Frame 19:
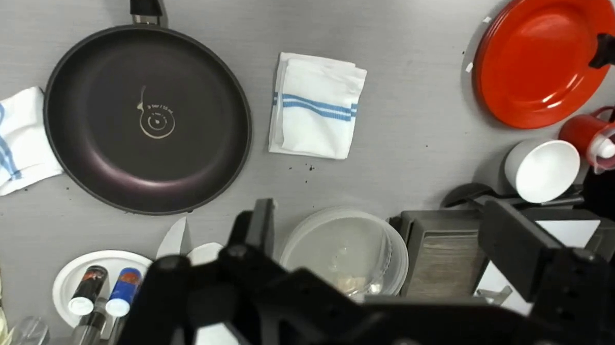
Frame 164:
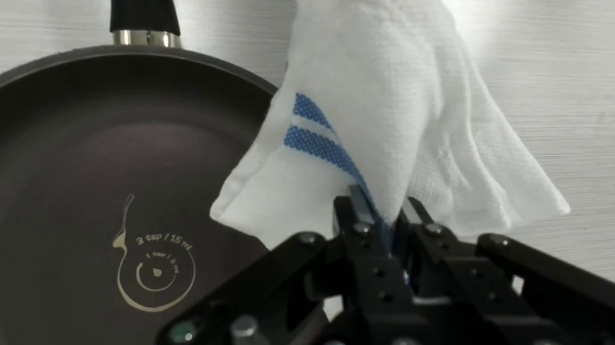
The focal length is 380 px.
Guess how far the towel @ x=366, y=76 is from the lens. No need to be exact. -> The distance between the lens and the towel @ x=366, y=76 is 14 centimetres.
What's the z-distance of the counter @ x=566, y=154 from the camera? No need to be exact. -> The counter @ x=566, y=154 sits 38 centimetres from the camera.
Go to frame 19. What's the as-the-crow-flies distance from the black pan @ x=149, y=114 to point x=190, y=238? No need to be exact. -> A straight line from the black pan @ x=149, y=114 to point x=190, y=238 would be 26 centimetres long.
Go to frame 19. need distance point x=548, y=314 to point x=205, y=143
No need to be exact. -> In the real scene, point x=548, y=314 and point x=205, y=143 are separated by 64 centimetres, point to point.
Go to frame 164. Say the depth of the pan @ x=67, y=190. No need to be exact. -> Looking through the camera, the pan @ x=67, y=190 is about 28 centimetres away.
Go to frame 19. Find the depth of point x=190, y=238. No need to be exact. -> The distance between the lens and point x=190, y=238 is 75 centimetres.
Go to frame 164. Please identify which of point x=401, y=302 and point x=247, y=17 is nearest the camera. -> Comparing point x=401, y=302 with point x=247, y=17, the nearer to the camera is point x=401, y=302.
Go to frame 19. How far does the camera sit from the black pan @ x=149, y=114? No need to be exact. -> The distance between the lens and the black pan @ x=149, y=114 is 64 centimetres.
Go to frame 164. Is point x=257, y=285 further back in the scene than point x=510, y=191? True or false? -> False.
